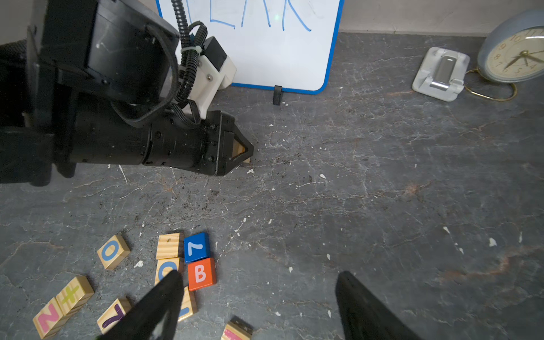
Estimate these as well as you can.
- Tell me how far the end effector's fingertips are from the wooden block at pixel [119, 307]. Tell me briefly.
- It measures 24.3 centimeters.
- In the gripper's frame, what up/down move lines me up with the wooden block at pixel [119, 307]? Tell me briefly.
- Go 15.4 centimeters down.
